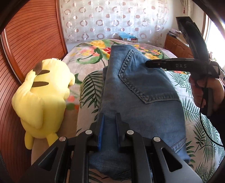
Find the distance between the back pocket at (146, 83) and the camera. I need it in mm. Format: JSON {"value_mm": 136}
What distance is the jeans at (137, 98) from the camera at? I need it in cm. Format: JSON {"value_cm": 12.3}
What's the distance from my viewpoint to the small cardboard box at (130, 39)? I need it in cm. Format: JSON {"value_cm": 138.7}
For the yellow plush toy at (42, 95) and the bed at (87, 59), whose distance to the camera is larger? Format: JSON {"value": "bed"}
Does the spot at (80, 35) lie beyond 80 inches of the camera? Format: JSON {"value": false}
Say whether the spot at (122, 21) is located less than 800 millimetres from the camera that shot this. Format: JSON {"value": false}
